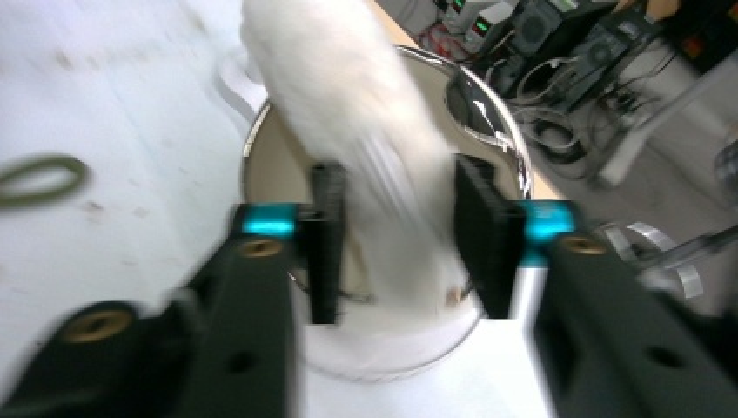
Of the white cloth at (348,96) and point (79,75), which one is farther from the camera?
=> point (79,75)
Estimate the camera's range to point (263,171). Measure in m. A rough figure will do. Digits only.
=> 0.17
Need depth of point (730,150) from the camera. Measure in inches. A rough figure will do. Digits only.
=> 28
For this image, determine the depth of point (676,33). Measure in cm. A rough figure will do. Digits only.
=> 209
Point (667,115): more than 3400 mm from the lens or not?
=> no
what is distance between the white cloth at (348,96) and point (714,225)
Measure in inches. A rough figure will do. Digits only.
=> 74
